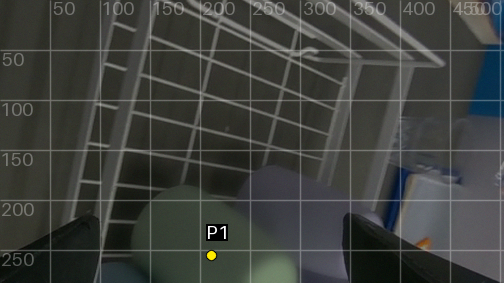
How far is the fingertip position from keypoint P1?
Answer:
0.110 m
